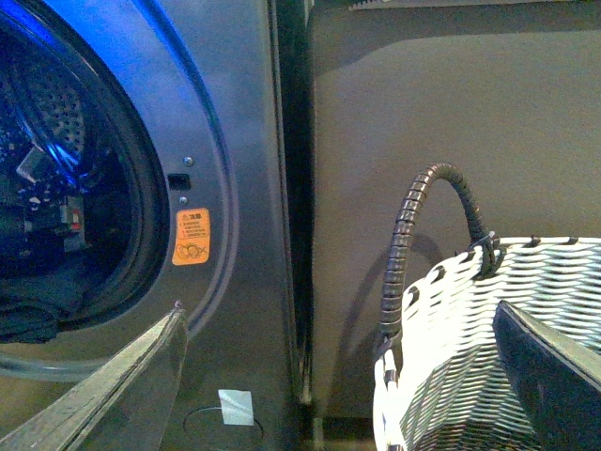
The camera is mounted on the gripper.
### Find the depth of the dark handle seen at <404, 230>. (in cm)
20.1 cm.

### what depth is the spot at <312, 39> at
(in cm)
It's roughly 27.9 cm from the lens.

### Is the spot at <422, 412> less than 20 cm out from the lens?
no

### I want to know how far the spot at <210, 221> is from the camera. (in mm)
Roughly 336 mm.

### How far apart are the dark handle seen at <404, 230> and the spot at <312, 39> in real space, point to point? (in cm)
I get 16.9 cm.

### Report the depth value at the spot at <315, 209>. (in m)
Roughly 0.353 m.

